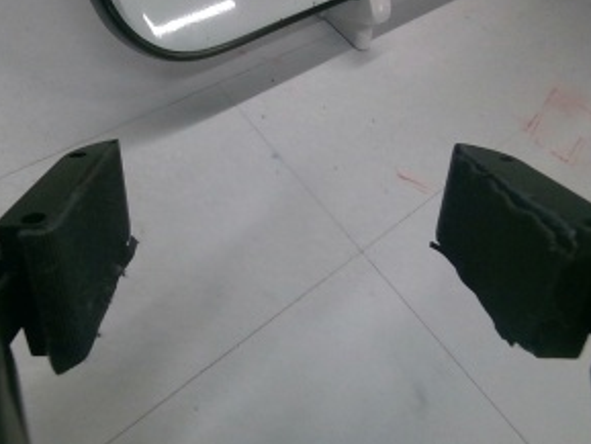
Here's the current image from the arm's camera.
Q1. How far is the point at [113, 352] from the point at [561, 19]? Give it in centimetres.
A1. approx. 30.2 cm

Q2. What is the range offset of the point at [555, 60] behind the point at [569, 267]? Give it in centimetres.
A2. approx. 17.7 cm

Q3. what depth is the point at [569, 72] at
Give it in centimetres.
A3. approx. 25.1 cm

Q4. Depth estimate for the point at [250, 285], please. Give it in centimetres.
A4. approx. 15.0 cm

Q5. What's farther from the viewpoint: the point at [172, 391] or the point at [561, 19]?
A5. the point at [561, 19]

